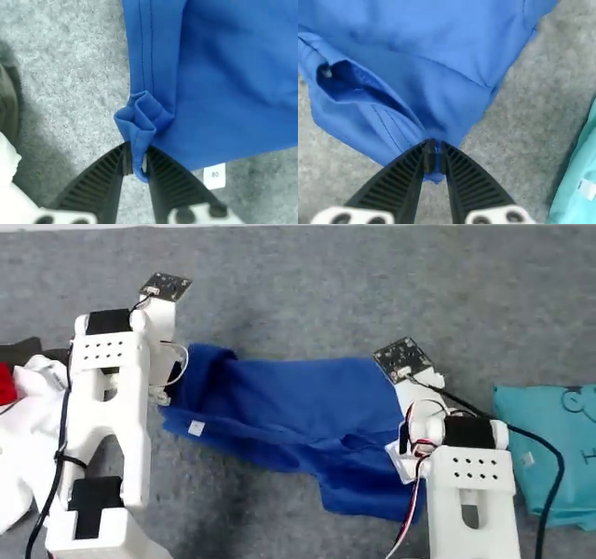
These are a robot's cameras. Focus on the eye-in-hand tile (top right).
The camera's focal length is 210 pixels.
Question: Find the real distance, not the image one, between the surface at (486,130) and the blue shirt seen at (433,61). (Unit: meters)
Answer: Around 0.077m

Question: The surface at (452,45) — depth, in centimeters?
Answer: Around 17.1cm

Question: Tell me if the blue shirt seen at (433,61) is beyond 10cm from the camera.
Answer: Yes

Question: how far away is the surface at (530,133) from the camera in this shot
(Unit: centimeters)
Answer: Around 19.7cm

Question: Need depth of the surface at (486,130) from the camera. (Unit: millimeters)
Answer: Around 191mm

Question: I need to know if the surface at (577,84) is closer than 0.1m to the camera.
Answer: No

